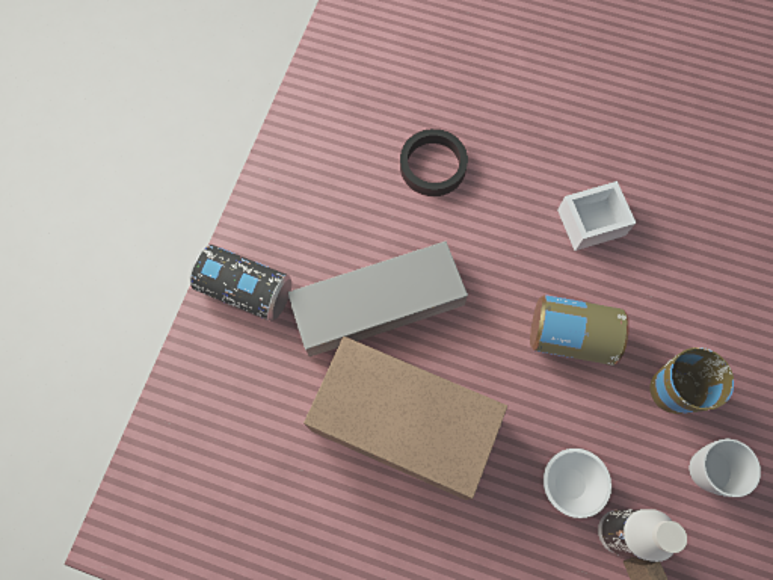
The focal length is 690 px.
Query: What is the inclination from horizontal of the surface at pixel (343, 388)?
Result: 0 deg
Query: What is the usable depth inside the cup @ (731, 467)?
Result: 5.7 cm
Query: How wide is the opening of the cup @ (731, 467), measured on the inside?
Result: 6.2 cm
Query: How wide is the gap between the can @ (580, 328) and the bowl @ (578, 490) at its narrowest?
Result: 11.3 cm
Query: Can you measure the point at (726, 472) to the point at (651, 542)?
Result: 22.6 cm
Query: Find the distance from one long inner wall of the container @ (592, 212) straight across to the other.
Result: 5.0 cm
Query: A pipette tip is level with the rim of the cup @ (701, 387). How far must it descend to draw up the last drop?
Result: 8.7 cm
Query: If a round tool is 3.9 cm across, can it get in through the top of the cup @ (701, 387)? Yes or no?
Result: yes
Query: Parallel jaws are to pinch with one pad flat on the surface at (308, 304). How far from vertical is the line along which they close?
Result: 0 deg
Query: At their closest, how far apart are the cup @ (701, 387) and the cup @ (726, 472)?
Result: 3.8 cm
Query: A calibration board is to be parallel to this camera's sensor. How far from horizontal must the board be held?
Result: 18 deg
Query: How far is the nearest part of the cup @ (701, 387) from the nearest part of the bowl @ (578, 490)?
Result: 11.2 cm
